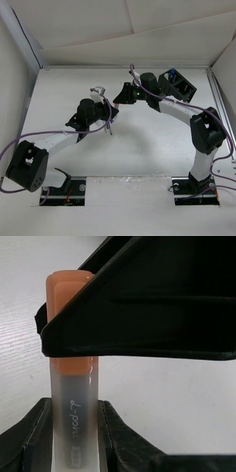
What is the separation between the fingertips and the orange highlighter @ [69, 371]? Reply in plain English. Measured from the fingertips, the orange highlighter @ [69, 371] is 2.7 centimeters away.
